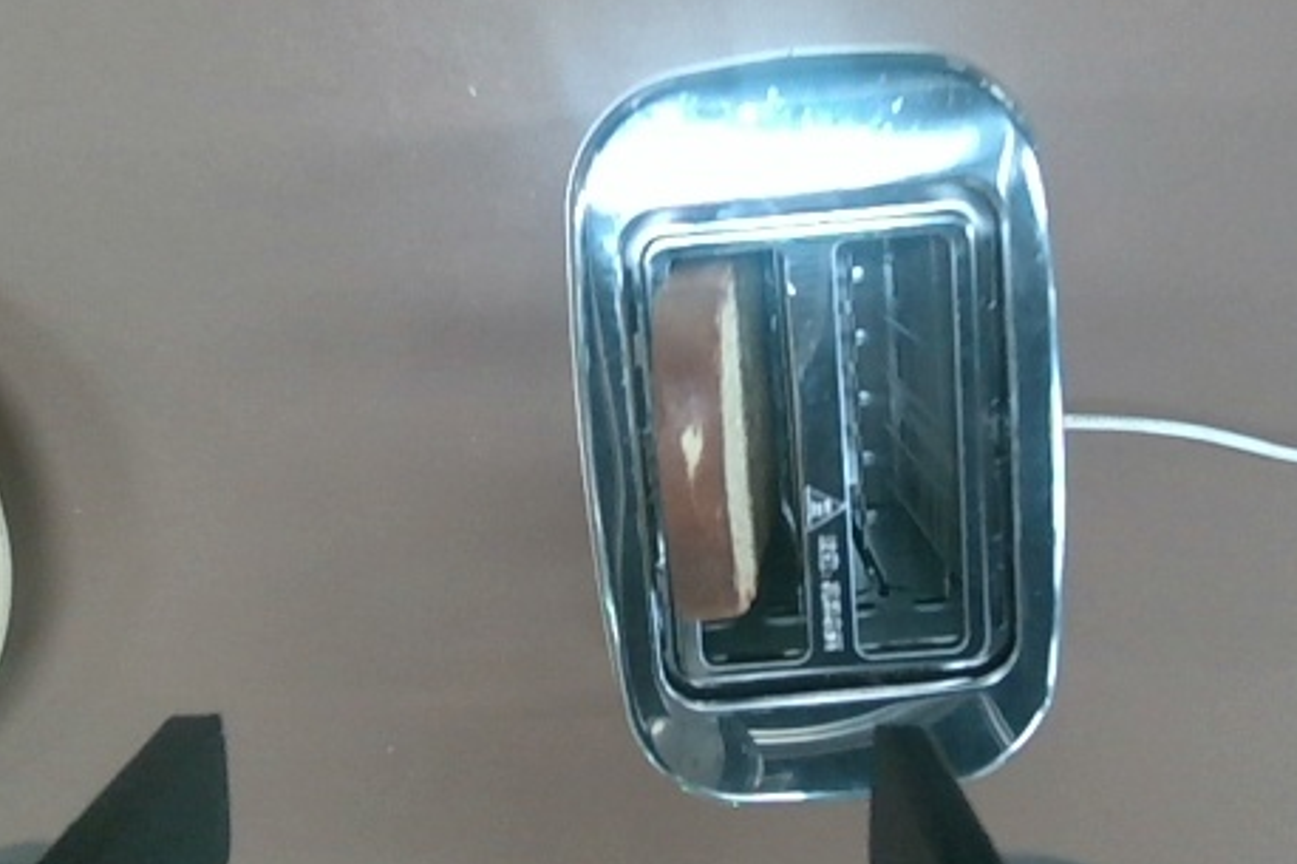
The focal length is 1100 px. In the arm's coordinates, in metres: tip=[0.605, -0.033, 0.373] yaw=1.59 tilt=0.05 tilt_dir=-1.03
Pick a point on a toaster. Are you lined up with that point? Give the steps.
Toaster: pixel (853, 177)
Spot straight below the gripper: (621, 449)
Gap right in the picture ≈ 0.074 m
Gap up in the picture ≈ 0.086 m
Picture right, in the arm's axes = (cos(yaw), sin(yaw)) = (cos(1.59), sin(1.59)) = (-0.019, 1.000)
Picture up, in the arm's axes = (-sin(yaw), cos(yaw)) = (-1.000, -0.019)
Move = gap right · picture right + gap up · picture up = 0.074 · (-0.019, 1.000) + 0.086 · (-1.000, -0.019) = (-0.087, 0.072) m
Goal = tip + move = (0.605, -0.033) + (-0.087, 0.072) = (0.518, 0.039) m
Length of the move = √((-0.087)² + 0.072²) = 0.113 m
Lined up (within 0.02 m)? 0.113 ≥ 0.02, so no
